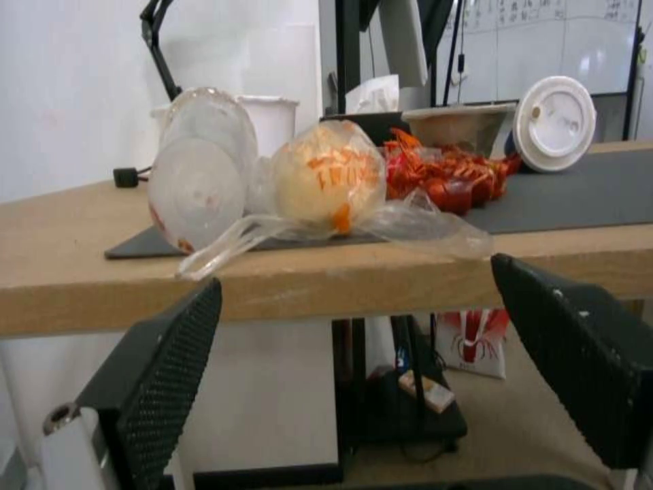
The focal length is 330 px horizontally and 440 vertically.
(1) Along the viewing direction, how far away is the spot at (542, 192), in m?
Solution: About 0.316 m.
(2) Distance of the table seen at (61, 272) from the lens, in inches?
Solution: Somewhere near 8.0 in.
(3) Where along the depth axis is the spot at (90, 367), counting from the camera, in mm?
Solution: That's 943 mm.
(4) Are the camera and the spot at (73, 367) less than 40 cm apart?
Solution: no
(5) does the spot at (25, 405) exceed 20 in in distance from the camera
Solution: yes
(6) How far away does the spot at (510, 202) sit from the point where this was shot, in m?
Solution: Looks like 0.285 m.
